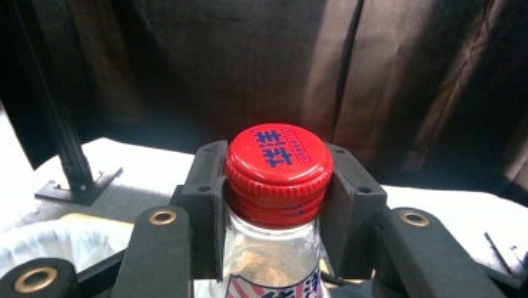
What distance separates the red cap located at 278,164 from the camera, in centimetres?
8.7 centimetres
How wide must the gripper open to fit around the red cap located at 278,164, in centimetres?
2.9 centimetres
